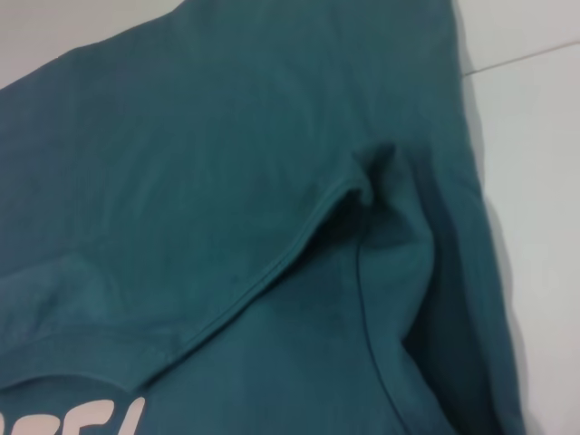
I'd like the distance from the camera to point (122, 169). In centimetres, please. Leave out the unit. 41.1
closer to camera: point (62, 294) or point (555, 305)? point (555, 305)
What's the z-distance of point (430, 307) from the camera? In centimetres, please. Leave out the unit. 24.6
What's the depth of point (239, 274) in this frame? In centimetres, please. Leave out the unit. 30.7
camera distance: point (421, 175) less than point (559, 287)? No
Now find how far point (430, 307) is from point (559, 287). In centimetres, please. Leave out the unit. 5.3
